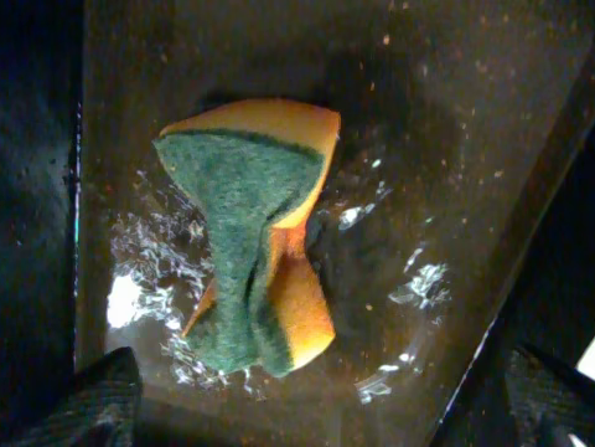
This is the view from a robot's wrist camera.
jaw alignment to the small black tray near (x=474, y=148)	Right by 0.051 m; up by 0.035 m.
the orange sponge forward separation from the gripper tips along the gripper's pointing direction	0.040 m.
end effector centering move for the orange sponge	Left by 0.020 m; up by 0.014 m.
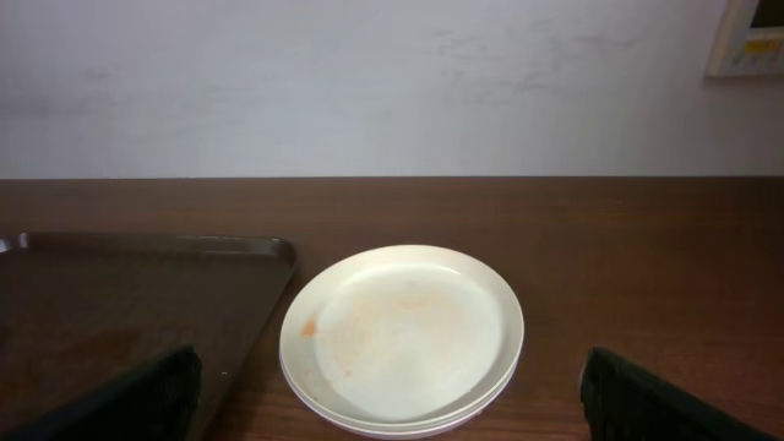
the top plate near (x=404, y=331) forward separation from the gripper tips along the gripper's pointing direction	0.188 m.
